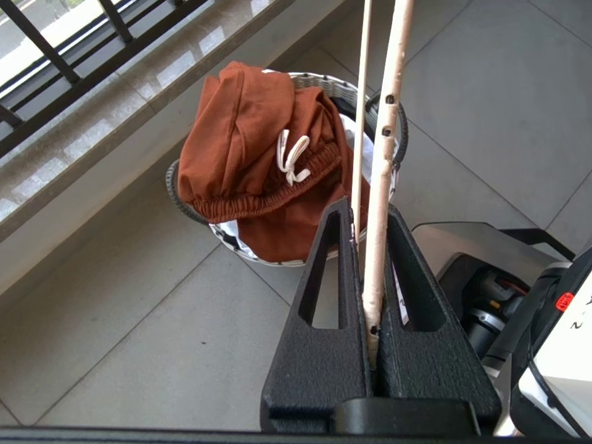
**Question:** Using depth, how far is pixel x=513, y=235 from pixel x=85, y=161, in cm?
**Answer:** That's roughly 90.0 centimetres.

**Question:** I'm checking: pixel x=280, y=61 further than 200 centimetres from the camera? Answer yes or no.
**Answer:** No

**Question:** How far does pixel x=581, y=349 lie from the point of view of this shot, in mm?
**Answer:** Close to 316 millimetres.

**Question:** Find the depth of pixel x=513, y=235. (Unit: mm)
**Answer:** 822 millimetres.

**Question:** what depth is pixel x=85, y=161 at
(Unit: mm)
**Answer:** Maybe 836 millimetres.

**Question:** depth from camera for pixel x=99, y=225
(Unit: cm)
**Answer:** That's 104.7 centimetres.

